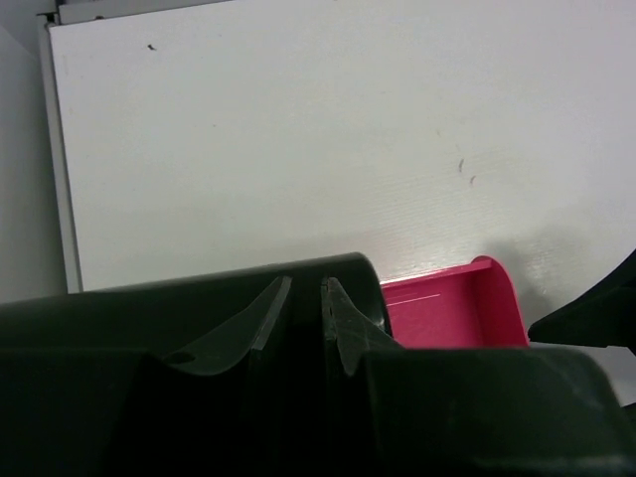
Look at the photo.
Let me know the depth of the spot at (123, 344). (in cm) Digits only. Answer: 12.8
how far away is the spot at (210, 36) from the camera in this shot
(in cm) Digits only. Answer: 36.3
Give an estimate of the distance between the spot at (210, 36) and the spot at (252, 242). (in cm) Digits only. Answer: 20.2
